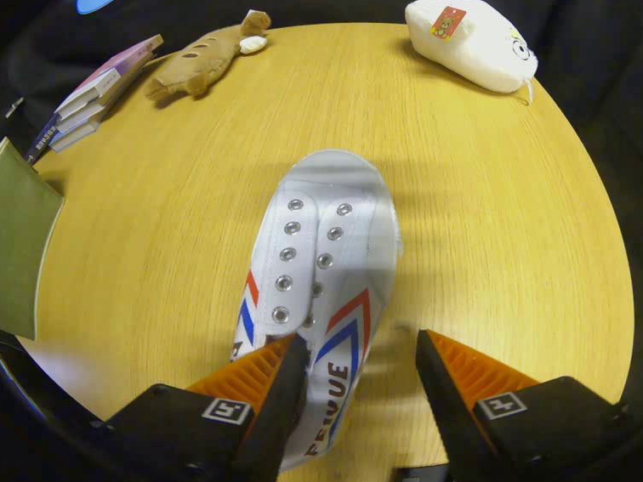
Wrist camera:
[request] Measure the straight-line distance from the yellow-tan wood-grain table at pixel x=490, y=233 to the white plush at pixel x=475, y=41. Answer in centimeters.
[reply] 23.4 cm
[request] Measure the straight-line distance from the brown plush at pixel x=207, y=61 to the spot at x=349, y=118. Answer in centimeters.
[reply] 25.2 cm
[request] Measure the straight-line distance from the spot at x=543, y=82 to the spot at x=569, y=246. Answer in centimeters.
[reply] 68.2 cm
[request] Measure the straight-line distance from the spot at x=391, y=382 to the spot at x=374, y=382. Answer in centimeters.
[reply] 1.1 cm
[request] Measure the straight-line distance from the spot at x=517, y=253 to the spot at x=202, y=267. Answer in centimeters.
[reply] 24.9 cm
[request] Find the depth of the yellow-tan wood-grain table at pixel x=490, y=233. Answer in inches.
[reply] 7.3 in
